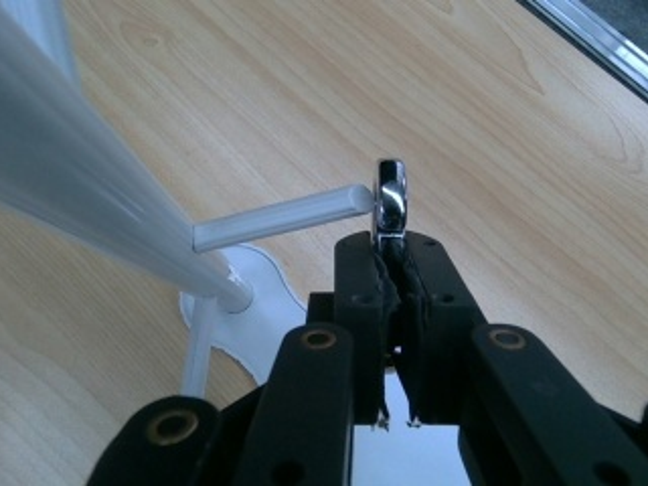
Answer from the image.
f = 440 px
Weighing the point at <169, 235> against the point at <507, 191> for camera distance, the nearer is the point at <169, 235>.
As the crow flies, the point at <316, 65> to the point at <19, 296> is 224 mm.
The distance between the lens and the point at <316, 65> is 289 mm.
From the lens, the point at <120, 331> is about 250 mm away.
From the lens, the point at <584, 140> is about 280 mm away.
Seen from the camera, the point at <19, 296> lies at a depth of 254 mm.
